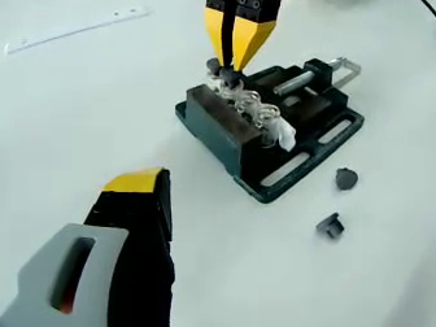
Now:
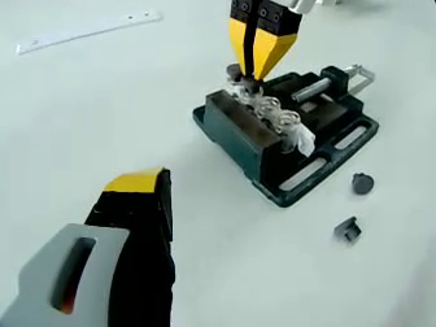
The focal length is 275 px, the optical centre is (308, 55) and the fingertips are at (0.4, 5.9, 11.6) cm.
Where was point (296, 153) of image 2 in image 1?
[277, 148]
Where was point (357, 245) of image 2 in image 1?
[341, 243]
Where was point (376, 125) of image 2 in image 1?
[362, 118]
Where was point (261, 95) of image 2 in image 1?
[241, 88]
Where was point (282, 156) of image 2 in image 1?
[263, 151]
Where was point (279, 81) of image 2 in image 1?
[262, 74]
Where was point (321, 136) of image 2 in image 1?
[304, 131]
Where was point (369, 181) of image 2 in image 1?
[352, 176]
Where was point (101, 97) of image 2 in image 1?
[88, 96]
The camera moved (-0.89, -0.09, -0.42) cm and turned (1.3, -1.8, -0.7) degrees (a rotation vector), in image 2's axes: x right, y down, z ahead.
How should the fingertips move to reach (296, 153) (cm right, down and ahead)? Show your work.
In image 1: (277, 148)
Lens distortion: small
Corrected for the turn = (277, 148) rotated by (-1.3, 1.8, 0.7) degrees = (284, 154)
Disparity in x = 284 - 296 = -12 px
Pixels from centre = 284 - 308 = -24 px
Depth = (focal length · move right - pixels from centre · move ahead) / disparity = (275 · (-0.89) - (-24) · (-0.42)) / (-12) = (-244.75 - 10.08) / (-12) = -254.83 / (-12) = 21.2 cm
Right of the camera ≈ -1.0 cm
Down from the camera ≈ 8.0 cm
From the fingertips = (right, down, depth) - fingertips = (-1.0, 8.0, 21.2) - (0.4, 5.9, 11.6) = (-1.4, 2.1, 9.6) cm
Between the fingers? no
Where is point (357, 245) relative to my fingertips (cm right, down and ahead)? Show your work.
In image 1: (341, 243)
Lens distortion: too large to triangulate
Estimated depth ≈ 16.2 cm
Right of the camera ≈ 3.5 cm
Down from the camera ≈ 13.8 cm
From the fingertips = (right, down, depth) - fingertips = (3.5, 13.8, 16.2) - (0.4, 5.9, 11.6) = (3.1, 7.9, 4.6) cm
Between the fingers? no
